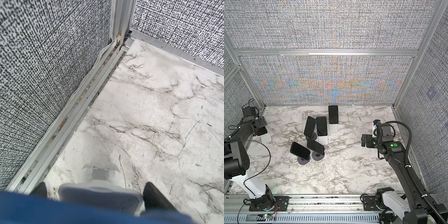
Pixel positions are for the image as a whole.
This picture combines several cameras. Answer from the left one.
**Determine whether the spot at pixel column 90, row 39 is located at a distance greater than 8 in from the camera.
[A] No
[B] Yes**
B

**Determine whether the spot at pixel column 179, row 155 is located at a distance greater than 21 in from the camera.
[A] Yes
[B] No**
B

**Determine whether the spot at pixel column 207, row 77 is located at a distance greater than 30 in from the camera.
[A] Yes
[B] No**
B

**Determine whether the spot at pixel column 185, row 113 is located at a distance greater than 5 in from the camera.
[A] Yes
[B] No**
A

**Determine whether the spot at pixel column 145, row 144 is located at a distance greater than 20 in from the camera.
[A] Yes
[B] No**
B

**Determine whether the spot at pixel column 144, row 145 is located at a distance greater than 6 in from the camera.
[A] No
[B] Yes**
B

